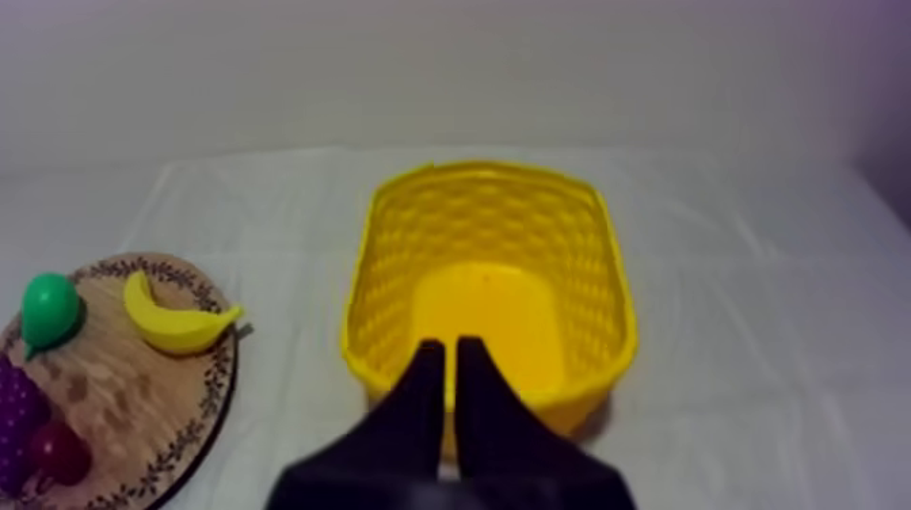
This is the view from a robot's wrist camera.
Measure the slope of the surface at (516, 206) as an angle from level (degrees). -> 82
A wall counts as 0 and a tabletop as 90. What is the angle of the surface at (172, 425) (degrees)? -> 82
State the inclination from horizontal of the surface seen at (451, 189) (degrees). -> 90
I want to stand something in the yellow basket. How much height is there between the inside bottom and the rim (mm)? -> 104
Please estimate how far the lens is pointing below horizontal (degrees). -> 45
